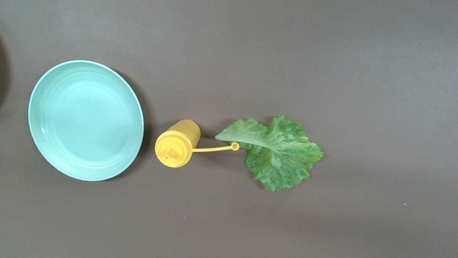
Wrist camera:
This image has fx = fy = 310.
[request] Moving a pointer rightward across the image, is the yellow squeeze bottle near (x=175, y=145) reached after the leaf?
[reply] No.
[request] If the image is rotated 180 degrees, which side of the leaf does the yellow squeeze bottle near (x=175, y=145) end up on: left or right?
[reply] Right.
